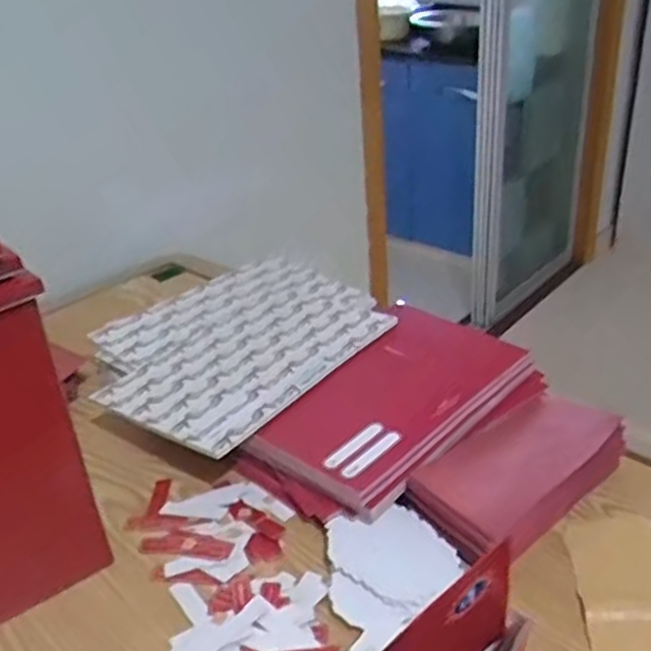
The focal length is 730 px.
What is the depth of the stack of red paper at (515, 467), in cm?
60.7
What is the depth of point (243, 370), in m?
0.738
